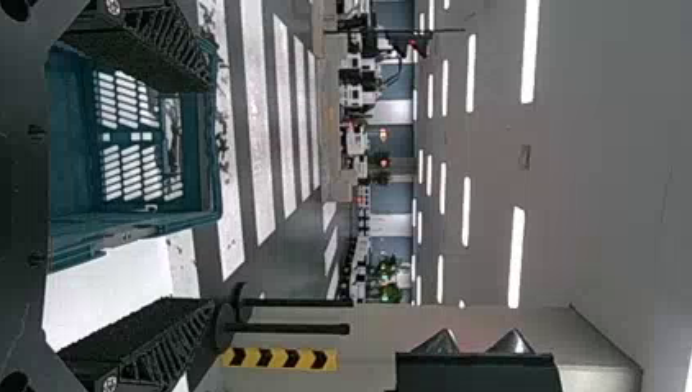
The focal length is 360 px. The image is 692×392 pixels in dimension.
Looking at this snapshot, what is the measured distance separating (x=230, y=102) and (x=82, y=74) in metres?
2.351

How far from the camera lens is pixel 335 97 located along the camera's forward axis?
291.60 inches

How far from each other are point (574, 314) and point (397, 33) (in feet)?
16.251

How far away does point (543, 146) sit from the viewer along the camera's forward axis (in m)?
3.480

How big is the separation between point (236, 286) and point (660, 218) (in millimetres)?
2805

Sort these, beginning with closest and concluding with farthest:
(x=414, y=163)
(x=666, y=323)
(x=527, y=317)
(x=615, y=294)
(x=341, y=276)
(x=666, y=323) → (x=615, y=294) → (x=527, y=317) → (x=341, y=276) → (x=414, y=163)

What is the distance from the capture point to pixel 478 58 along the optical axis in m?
5.674

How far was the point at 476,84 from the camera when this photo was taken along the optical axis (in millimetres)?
5831

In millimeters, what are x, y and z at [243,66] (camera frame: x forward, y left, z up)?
(2884, 834, 1058)

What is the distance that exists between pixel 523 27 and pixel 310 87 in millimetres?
3098

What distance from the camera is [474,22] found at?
5.854 meters

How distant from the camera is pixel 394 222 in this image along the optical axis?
1246.8 centimetres

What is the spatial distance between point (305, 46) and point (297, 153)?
1.748 meters

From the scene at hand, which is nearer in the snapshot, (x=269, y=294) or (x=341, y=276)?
(x=269, y=294)

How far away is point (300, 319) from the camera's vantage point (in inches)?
115.18

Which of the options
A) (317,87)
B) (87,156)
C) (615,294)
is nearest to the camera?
(87,156)

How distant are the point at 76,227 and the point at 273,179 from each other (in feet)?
11.229

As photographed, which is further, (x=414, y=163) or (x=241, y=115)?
(x=414, y=163)

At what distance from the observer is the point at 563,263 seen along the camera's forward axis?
3094 mm

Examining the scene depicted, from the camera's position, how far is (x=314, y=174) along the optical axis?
5.955m

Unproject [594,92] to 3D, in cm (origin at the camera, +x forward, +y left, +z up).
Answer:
(264.9, -186.9, 78.0)

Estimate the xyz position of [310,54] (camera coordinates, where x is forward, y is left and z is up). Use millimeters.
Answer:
(5699, 567, 2272)

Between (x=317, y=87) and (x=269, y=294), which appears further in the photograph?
(x=317, y=87)
